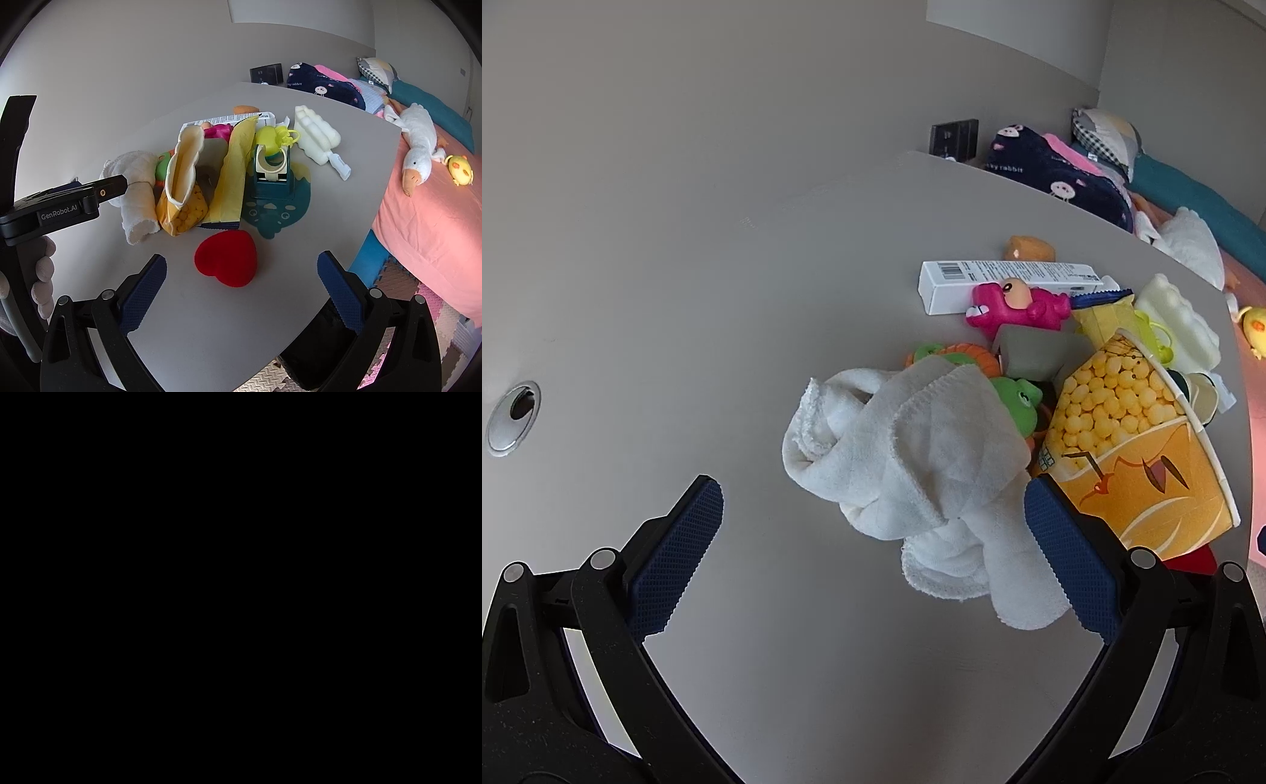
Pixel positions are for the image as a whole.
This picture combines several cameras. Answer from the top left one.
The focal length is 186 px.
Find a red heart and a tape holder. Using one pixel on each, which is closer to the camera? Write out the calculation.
Red heart: pixel (226, 260), depth ≈ 12.5 cm
Tape holder: pixel (273, 172), depth ≈ 15.8 cm
Compare the depths: 12.5 < 15.8
Closer to the camera: red heart
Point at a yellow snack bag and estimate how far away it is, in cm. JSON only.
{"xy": [232, 175], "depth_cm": 17.5}
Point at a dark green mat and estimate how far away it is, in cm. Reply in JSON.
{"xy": [280, 208], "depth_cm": 17.5}
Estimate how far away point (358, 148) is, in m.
0.220
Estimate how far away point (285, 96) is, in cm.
36.5
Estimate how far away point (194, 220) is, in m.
0.165
